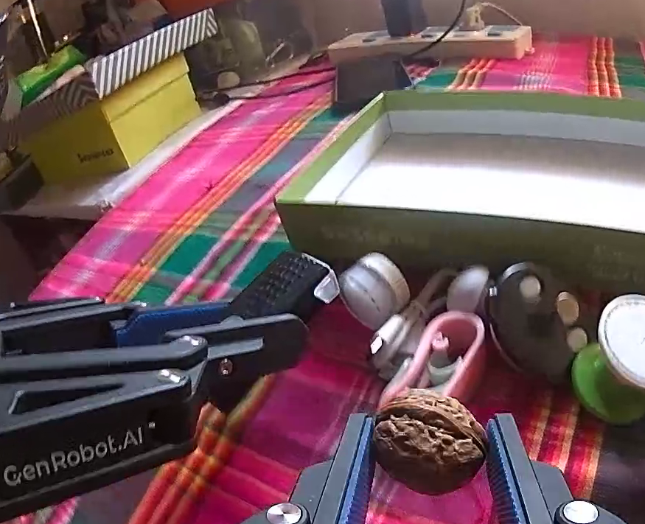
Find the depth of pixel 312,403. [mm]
173mm
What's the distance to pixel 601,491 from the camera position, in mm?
107mm
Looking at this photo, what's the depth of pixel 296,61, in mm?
659mm
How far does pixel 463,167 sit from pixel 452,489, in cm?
21.5cm
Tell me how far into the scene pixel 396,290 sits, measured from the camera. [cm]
18.0cm
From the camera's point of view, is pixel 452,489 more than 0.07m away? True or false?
True
